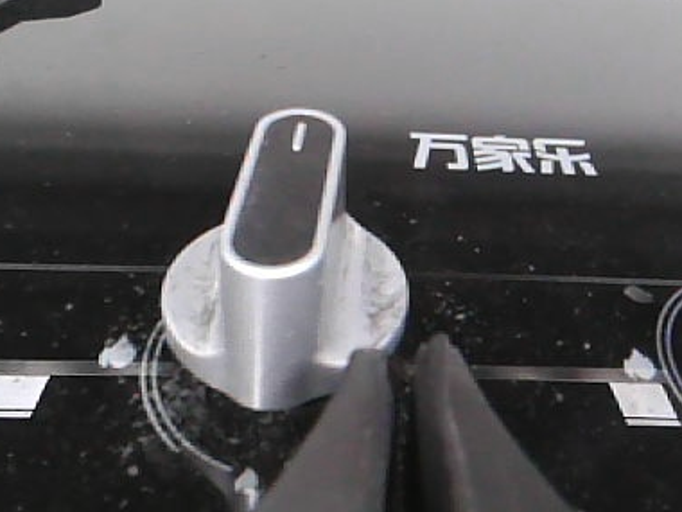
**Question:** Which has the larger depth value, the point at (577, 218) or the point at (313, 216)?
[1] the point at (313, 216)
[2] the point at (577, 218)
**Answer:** 2

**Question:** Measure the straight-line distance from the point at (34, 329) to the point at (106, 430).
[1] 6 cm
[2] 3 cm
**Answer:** 2

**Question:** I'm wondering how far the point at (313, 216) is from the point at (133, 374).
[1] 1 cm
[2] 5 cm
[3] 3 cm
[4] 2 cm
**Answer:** 2

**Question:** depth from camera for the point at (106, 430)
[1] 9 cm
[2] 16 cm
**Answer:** 2

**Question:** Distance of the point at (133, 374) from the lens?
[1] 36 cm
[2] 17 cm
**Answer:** 2

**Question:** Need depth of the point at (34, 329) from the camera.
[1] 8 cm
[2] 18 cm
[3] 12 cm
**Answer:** 2

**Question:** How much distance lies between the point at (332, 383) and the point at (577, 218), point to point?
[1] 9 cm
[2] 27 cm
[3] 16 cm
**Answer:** 1

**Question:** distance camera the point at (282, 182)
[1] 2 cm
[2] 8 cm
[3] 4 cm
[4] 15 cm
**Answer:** 4

